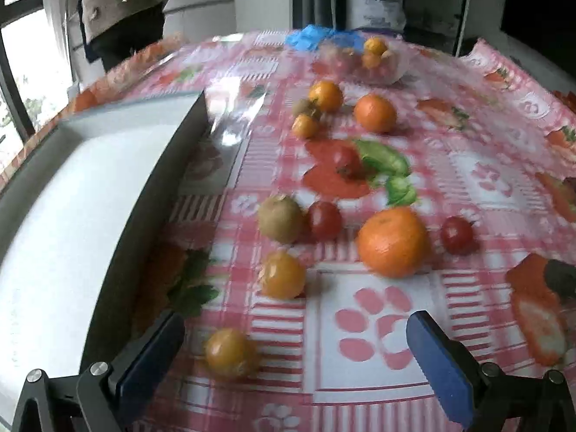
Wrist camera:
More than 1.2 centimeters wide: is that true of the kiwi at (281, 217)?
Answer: Yes
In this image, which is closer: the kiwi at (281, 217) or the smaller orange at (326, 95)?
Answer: The kiwi
